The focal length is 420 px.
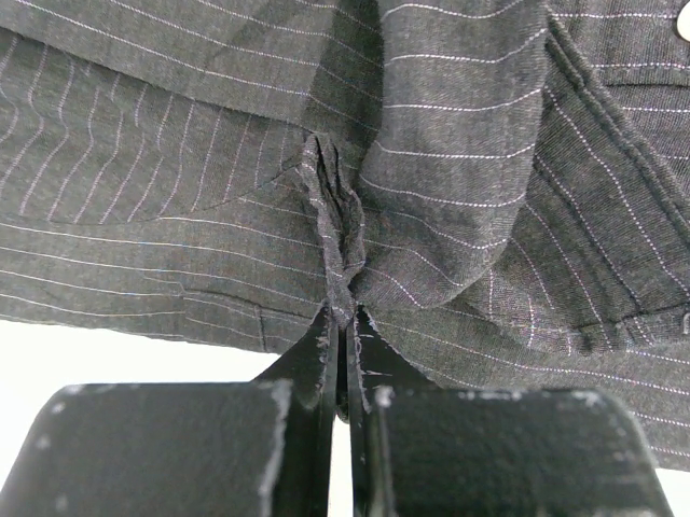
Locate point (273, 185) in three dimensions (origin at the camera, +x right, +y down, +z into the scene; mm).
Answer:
(-34, -35, 200)

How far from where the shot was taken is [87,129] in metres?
0.20

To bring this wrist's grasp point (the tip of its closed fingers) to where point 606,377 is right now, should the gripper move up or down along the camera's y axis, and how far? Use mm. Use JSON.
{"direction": "down", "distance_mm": 36}

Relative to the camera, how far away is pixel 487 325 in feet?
0.66

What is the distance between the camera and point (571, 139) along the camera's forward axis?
0.17 m

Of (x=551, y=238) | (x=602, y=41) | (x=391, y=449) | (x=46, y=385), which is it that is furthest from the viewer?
(x=46, y=385)

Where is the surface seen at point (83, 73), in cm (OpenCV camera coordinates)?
(-12.2, -8.7, 19.3)

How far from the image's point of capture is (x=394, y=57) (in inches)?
5.62

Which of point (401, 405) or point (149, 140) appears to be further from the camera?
point (149, 140)

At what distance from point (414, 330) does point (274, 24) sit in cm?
15.3

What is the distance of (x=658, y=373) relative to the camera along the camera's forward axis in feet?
0.59

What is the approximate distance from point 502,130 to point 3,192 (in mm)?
231

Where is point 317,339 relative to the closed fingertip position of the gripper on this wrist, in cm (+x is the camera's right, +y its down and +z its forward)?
(-0.5, 0.3, -4.4)

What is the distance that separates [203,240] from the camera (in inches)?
8.18

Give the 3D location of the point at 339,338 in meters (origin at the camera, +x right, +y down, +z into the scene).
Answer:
(-0.002, 0.021, 0.108)

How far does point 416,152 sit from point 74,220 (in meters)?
0.17

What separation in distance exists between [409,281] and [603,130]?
0.10 metres

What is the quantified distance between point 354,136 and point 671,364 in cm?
17.3

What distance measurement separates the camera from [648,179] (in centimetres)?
15.6

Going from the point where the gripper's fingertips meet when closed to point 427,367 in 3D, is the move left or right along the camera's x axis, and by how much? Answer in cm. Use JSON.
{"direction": "right", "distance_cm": 4.2}

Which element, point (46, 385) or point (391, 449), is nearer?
point (391, 449)

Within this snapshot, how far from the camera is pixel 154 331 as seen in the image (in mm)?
212

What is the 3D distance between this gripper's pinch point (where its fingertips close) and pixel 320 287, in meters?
0.05

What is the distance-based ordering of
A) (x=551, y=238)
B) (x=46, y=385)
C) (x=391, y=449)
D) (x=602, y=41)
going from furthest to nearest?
(x=46, y=385)
(x=551, y=238)
(x=602, y=41)
(x=391, y=449)

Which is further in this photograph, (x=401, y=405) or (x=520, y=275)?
(x=520, y=275)

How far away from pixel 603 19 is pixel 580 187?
0.06 m

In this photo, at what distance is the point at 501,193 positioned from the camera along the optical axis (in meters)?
0.14
